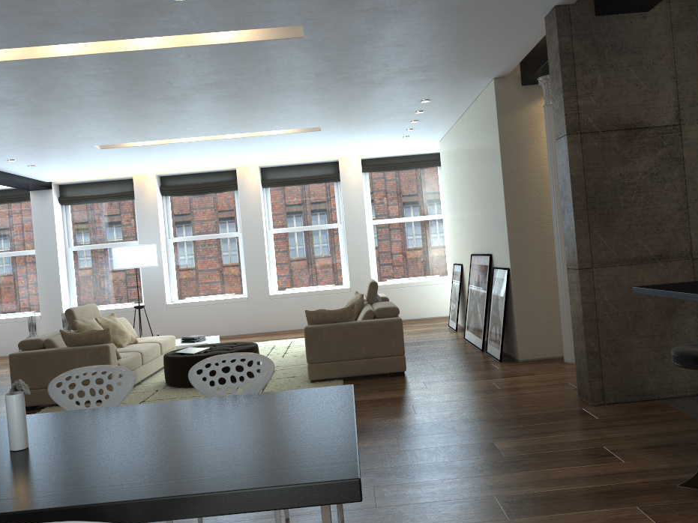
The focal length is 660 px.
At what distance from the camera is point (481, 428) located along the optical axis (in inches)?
182

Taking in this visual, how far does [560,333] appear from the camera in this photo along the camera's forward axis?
22.9 feet

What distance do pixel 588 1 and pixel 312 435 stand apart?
4.20m

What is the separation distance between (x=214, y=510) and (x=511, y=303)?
5.79m

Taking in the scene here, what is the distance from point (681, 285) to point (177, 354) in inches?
205

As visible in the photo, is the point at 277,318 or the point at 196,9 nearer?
the point at 196,9

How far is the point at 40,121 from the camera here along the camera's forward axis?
23.5 ft

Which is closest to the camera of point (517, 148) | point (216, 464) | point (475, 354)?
point (216, 464)

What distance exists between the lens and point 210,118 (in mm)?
7746

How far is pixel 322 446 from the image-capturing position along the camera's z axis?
1.96 meters

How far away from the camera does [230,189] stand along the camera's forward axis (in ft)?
40.0

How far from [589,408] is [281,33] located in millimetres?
3669

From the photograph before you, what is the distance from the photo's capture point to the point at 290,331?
38.9ft

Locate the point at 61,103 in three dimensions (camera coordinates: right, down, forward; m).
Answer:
(-2.80, -1.54, 6.50)

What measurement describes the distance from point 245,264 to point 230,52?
6.85 m

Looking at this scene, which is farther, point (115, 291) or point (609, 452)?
point (115, 291)

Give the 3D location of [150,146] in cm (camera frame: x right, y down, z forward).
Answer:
(-273, -158, 917)

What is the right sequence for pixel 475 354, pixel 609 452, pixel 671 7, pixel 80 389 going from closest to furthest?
1. pixel 80 389
2. pixel 609 452
3. pixel 671 7
4. pixel 475 354

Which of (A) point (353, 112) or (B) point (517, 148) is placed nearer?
(B) point (517, 148)

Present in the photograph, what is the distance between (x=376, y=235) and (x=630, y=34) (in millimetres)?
7648

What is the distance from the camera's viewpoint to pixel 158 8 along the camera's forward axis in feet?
14.3

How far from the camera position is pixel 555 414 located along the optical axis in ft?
15.7

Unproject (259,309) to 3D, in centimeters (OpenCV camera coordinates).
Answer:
(-161, 86, 1196)
